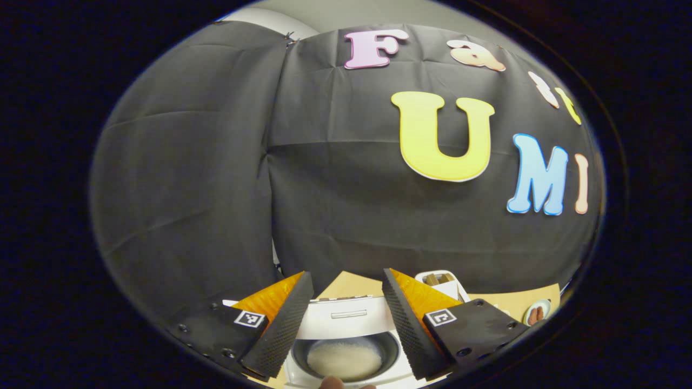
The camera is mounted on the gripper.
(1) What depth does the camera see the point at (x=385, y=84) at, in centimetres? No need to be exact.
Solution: 48 centimetres
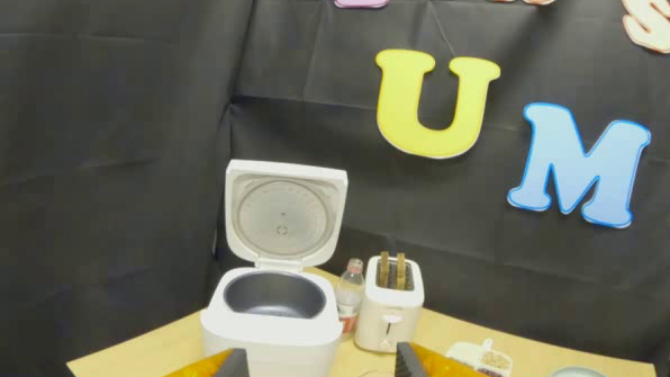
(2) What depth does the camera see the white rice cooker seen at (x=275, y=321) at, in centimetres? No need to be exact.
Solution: 60 centimetres
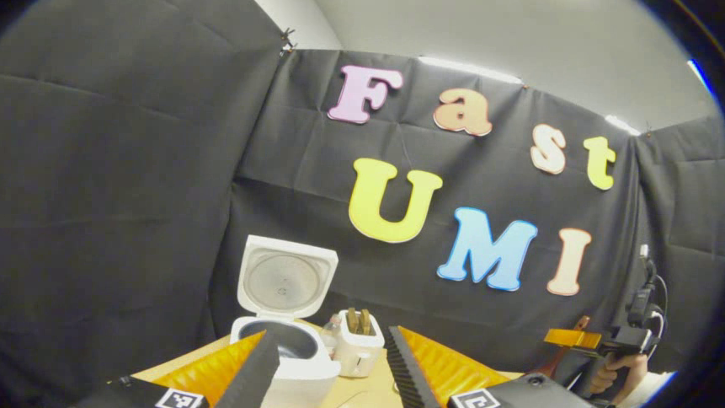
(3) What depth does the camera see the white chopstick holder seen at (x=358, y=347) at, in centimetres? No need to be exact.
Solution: 68 centimetres
